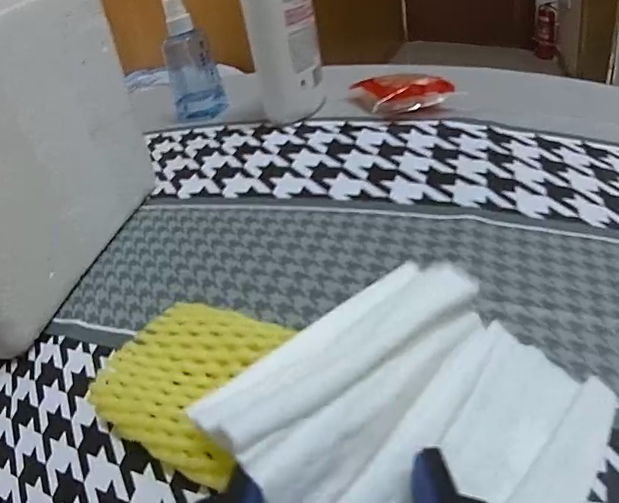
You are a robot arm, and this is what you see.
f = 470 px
Operator: Which of the point at (401, 187) or the point at (119, 1) is the shorter distance from the camera?
Robot: point at (401, 187)
Operator: how far the point at (80, 192) from the point at (401, 187)
[m] Digits only.
Robot: 0.188
Operator: From the camera, how far is the point at (65, 243)? [m] Digits only.
Robot: 0.239
Operator: Which is farther from the spot the photo was taken from, the point at (300, 428) or the point at (312, 73)?
Robot: point at (312, 73)
Operator: For this image, determine the depth of the point at (562, 202). [m] Digits only.
Robot: 0.237
Operator: The point at (562, 202) is how far from the point at (65, 243)? [m] Digits only.
Robot: 0.281
Operator: At what distance from the camera does the point at (80, 192) appear? [m] Digits only.
Robot: 0.250
Operator: Between the point at (300, 428) and the point at (312, 73), what's the distance? [m] Digits only.
Robot: 0.314
